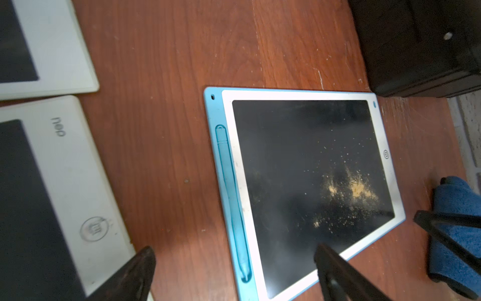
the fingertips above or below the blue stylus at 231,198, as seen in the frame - Below.
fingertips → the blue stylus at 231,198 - 5.3 cm.
